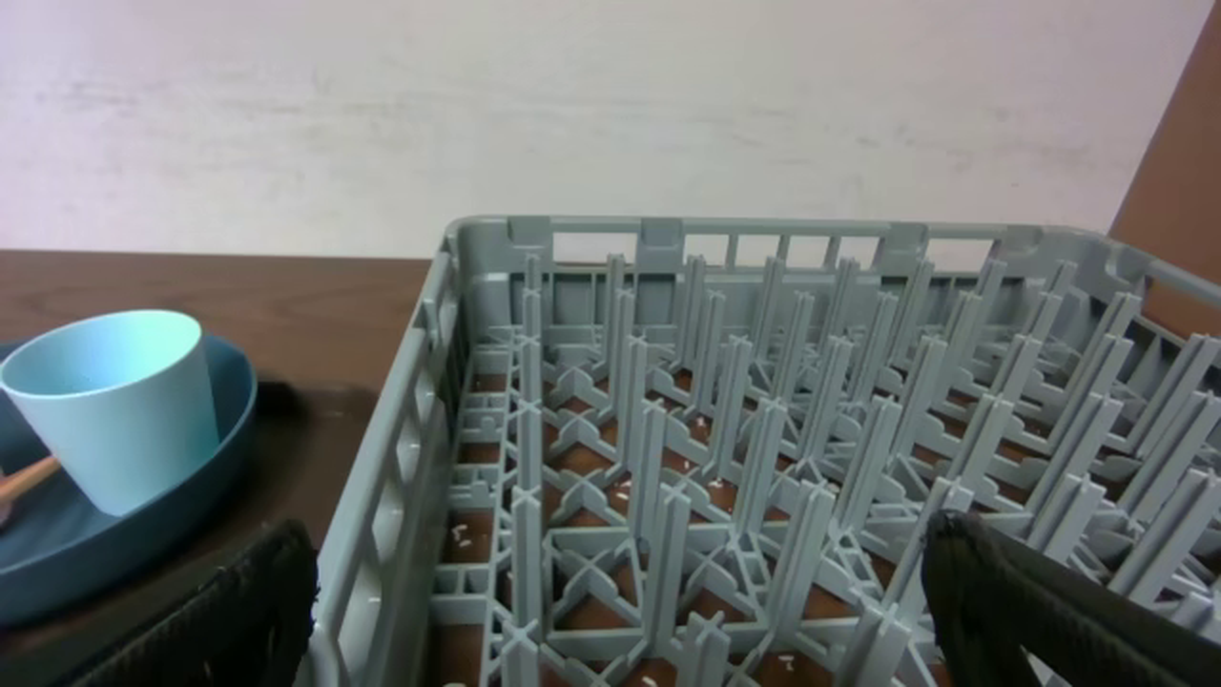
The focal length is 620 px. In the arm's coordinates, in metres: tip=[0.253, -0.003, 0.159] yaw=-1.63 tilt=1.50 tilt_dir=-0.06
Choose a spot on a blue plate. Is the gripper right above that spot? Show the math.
Blue plate: at (73, 546)
Spot straight below the gripper: below the image
Gap right in the image ≈ -0.203 m
Gap up in the image ≈ 0.101 m
Image right, in the arm's axes = (cos(yaw), sin(yaw)) = (cos(-1.63), sin(-1.63)) = (-0.059, -0.998)
Image up, in the arm's axes = (-sin(yaw), cos(yaw)) = (0.998, -0.059)
Move = gap right × image right + gap up × image up = -0.203 × (-0.059, -0.998) + 0.101 × (0.998, -0.059) = (0.113, 0.197) m
New position = tip + move = (0.253, -0.003) + (0.113, 0.197) = (0.366, 0.194) m
Distance to move = √(0.113² + 0.197²) = 0.227 m
Lined up (within 0.02 m)? 0.227 ≥ 0.02, so no
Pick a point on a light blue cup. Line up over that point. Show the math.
Light blue cup: at (117, 352)
Spot straight below the gripper: below the image
Gap right in the image ≈ -0.245 m
Gap up in the image ≈ 0.199 m
Image right, in the arm's axes = (cos(yaw), sin(yaw)) = (cos(-1.63), sin(-1.63)) = (-0.059, -0.998)
Image up, in the arm's axes = (-sin(yaw), cos(yaw)) = (0.998, -0.059)
Move = gap right × image right + gap up × image up = -0.245 × (-0.059, -0.998) + 0.199 × (0.998, -0.059) = (0.213, 0.233) m
New position = tip + move = (0.253, -0.003) + (0.213, 0.233) = (0.466, 0.230) m
Distance to move = √(0.213² + 0.233²) = 0.316 m
Lined up before moving (within 0.02 m)? 0.316 ≥ 0.02, so no
